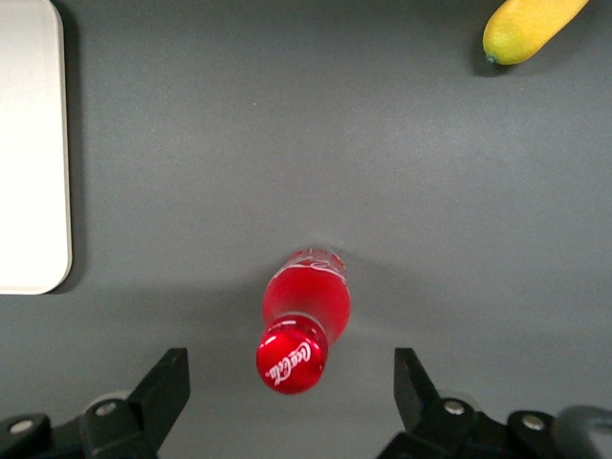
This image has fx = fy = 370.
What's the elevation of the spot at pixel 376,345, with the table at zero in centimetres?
It's 0.0 centimetres up.
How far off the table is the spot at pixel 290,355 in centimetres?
It's 18.8 centimetres up.
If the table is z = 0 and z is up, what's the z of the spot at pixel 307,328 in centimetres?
It's 18.2 centimetres up.
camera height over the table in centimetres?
It's 32.1 centimetres up.
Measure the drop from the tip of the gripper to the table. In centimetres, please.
The tips are 17.0 centimetres up.
